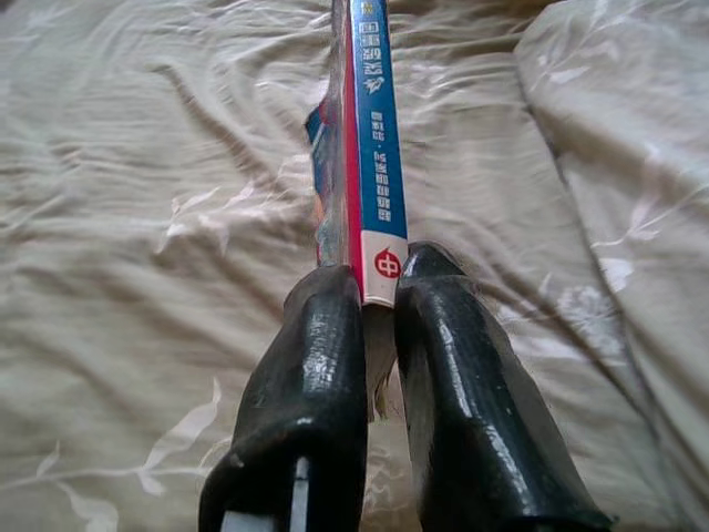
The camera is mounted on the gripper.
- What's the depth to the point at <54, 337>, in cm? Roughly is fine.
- 34 centimeters from the camera.
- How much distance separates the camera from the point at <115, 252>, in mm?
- 381 millimeters, roughly.
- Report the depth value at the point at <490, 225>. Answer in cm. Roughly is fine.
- Maybe 40 centimeters.
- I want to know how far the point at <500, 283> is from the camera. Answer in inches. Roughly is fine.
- I'd say 15 inches.
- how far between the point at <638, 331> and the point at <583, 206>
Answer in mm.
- It comes to 129 millimeters.
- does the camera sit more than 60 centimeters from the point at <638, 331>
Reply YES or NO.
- NO
